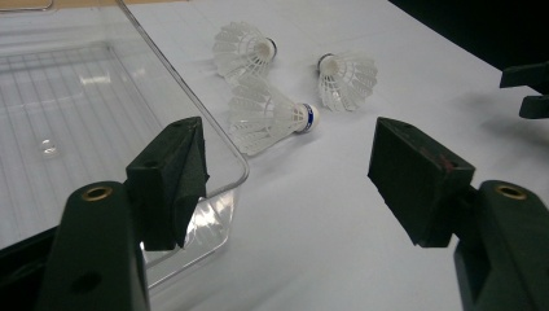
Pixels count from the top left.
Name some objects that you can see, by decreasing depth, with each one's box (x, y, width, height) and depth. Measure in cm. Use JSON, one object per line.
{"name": "white shuttlecock", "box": [317, 52, 61, 59], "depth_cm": 30.9}
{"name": "white shuttlecock", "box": [212, 22, 65, 62], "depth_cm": 30.4}
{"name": "clear plastic tray", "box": [0, 0, 247, 288], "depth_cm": 24.1}

